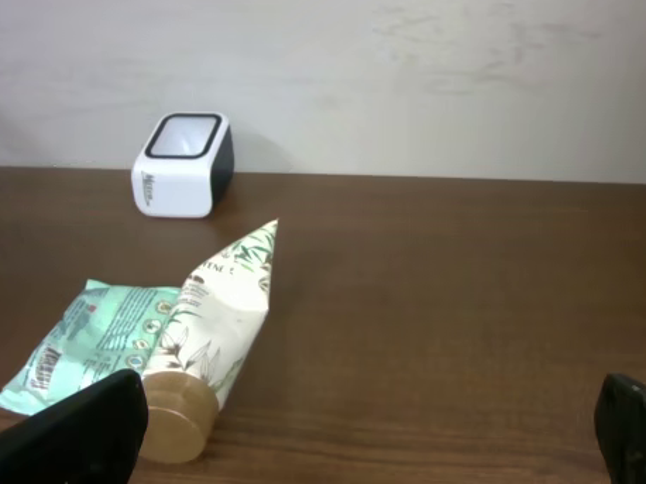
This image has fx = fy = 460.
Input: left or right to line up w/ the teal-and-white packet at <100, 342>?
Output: left
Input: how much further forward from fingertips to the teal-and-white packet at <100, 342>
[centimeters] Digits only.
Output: 16.7
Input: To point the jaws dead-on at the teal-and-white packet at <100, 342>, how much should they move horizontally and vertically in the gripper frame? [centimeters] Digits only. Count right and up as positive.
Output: (-17.7, -12.1)
